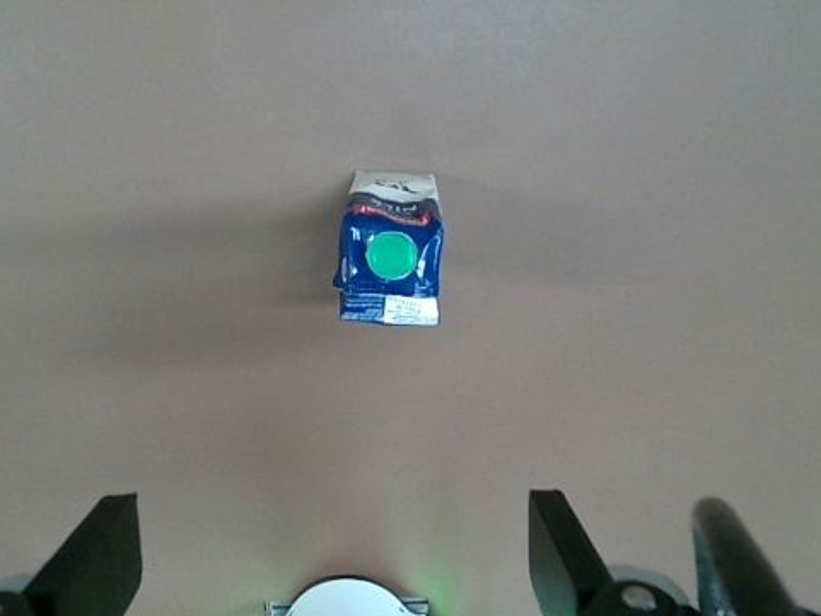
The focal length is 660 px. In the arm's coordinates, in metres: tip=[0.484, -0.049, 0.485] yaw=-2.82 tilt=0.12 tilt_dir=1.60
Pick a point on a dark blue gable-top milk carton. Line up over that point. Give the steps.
Dark blue gable-top milk carton: at (391, 232)
Going straight down, the gripper lands at: (371, 252)
Offset right in the picture ≈ 0.014 m
Offset up in the picture ≈ 0.013 m
Picture right, in the arm's axes = (cos(yaw), sin(yaw)) = (cos(-2.82), sin(-2.82)) = (-0.949, -0.316)
Picture up, in the arm's axes = (-sin(yaw), cos(yaw)) = (0.316, -0.949)
Move = offset right × picture right + offset up × picture up = 0.014 × (-0.949, -0.316) + 0.013 × (0.316, -0.949) = (-0.009, -0.017) m
Goal = tip + move = (0.484, -0.049) + (-0.009, -0.017) = (0.475, -0.066) m
Distance to move = √((-0.009)² + (-0.017)²) = 0.019 m
Already lined up (within 0.02 m)? 0.019 < 0.02, so yes
